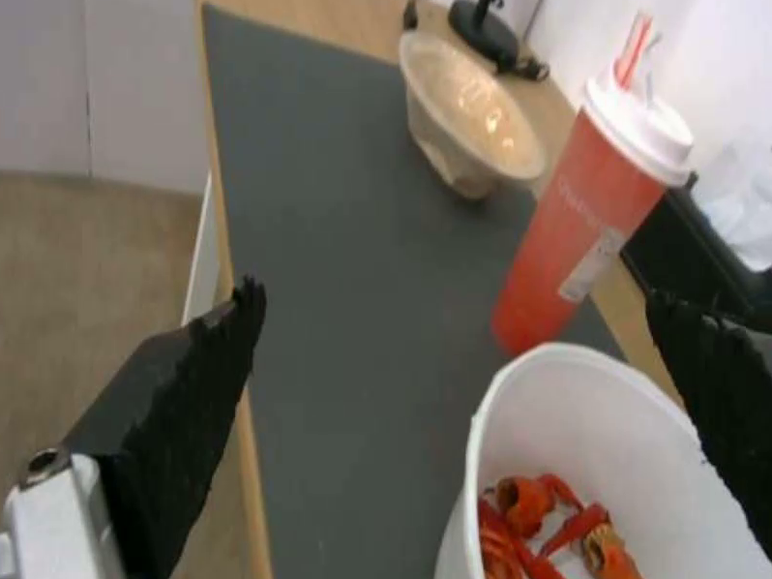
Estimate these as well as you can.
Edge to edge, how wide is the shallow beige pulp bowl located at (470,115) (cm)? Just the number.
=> 13
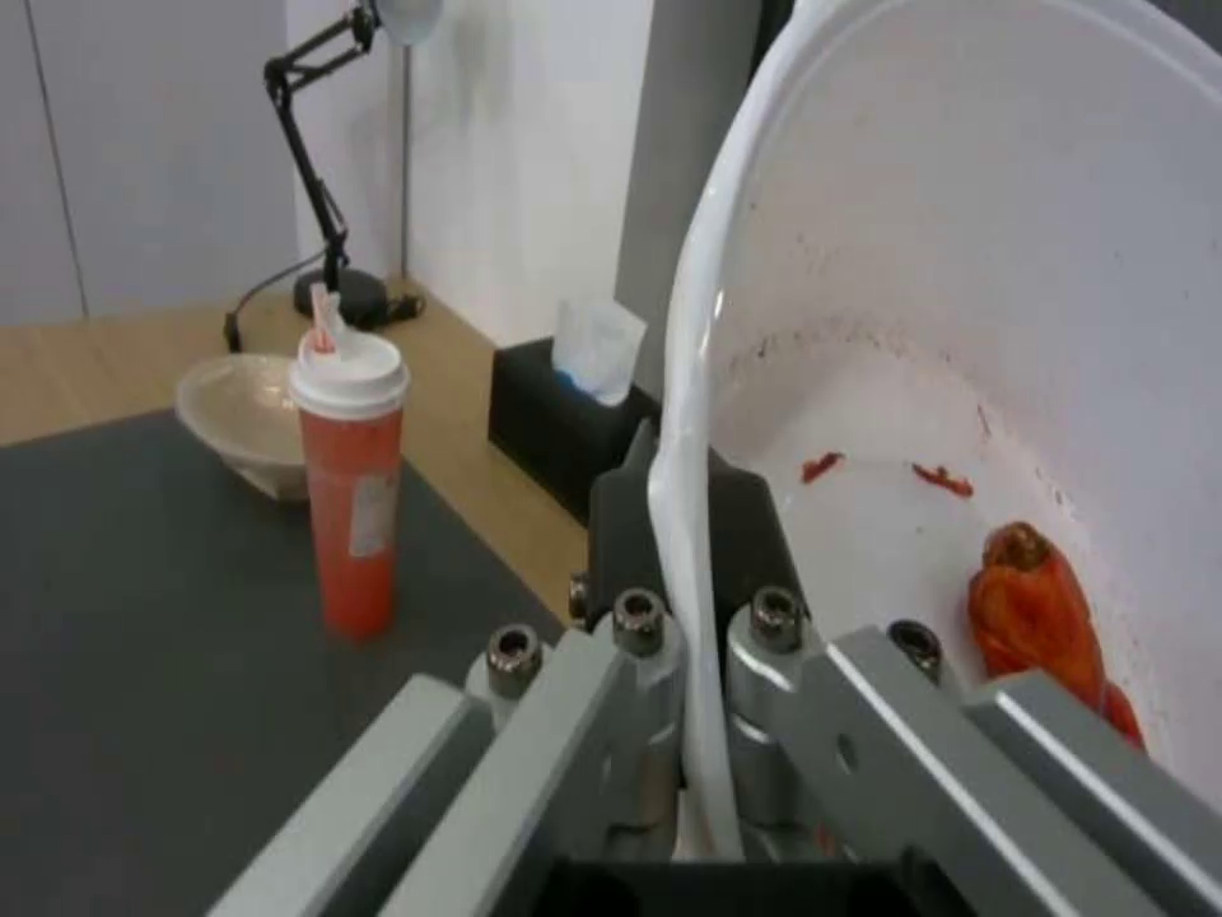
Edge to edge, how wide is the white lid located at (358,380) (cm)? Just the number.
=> 8
